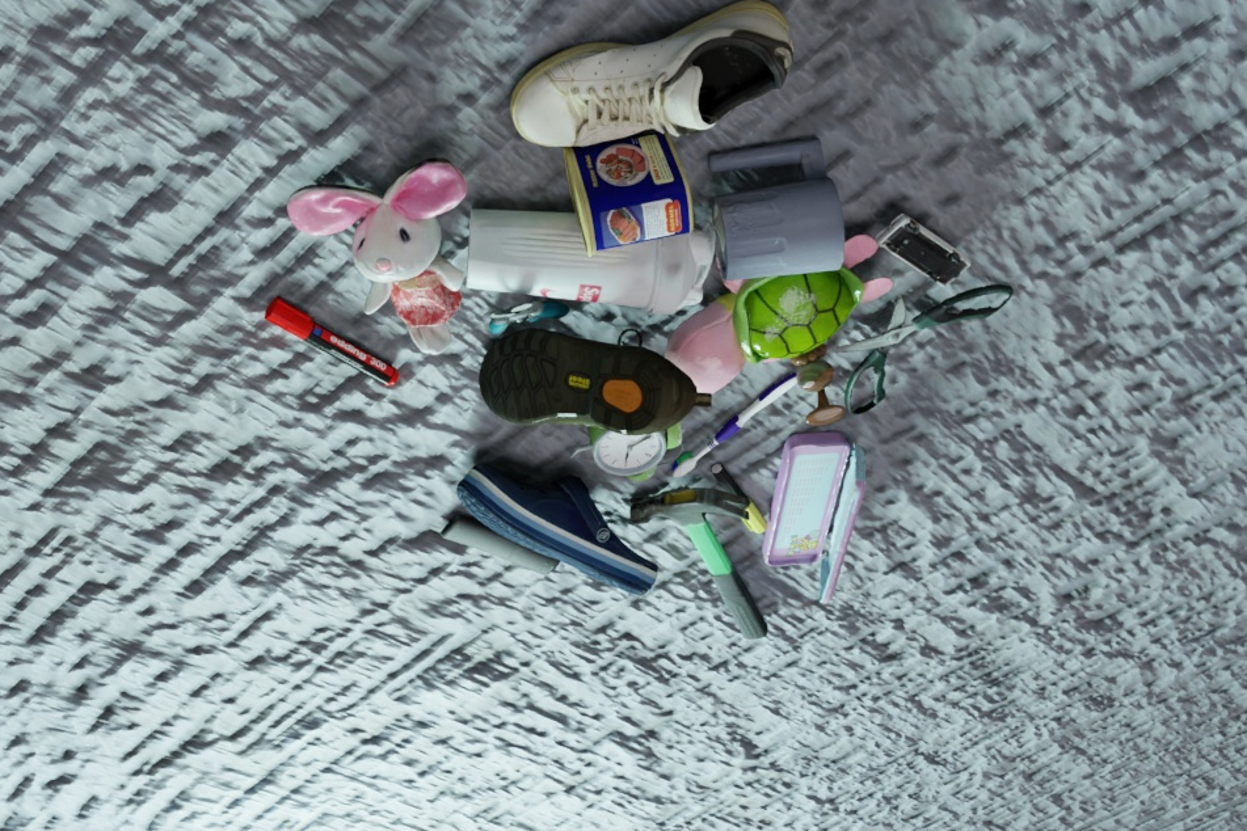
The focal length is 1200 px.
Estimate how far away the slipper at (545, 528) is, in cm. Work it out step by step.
Opposite edges: (458, 484), (657, 575)
Physical size across the line of sight ≈ 24.4 cm
Size in the image = sqrt((657 - 458)^2 + (575 - 484)^2) = 219 px
Distance from the camera = focal length * physical size / size in the image = 1200 * 24.4 / 219 = 133.7 cm
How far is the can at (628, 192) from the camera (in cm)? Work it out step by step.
Opposite edges: (573, 205), (688, 179)
Physical size across the line of sight ≈ 10.1 cm
Size in the image = sqrt((688 - 573)^2 + (205 - 179)^2) = 118 px
Distance from the camera = focal length * physical size / size in the image = 1200 * 10.1 / 118 = 102.7 cm
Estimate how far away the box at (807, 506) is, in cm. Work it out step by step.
Opposite edges: (854, 442), (821, 602)
Physical size across the line of sight ≈ 18.9 cm
Size in the image = sqrt((854 - 821)^2 + (602 - 442)^2) = 163 px
Distance from the camera = focal length * physical size / size in the image = 1200 * 18.9 / 163 = 139.1 cm
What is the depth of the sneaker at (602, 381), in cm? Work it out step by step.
Opposite edges: (478, 373), (698, 393)
Physical size across the line of sight ≈ 21.5 cm
Size in the image = sqrt((698 - 478)^2 + (393 - 373)^2) = 221 px
Distance from the camera = focal length * physical size / size in the image = 1200 * 21.5 / 221 = 116.7 cm
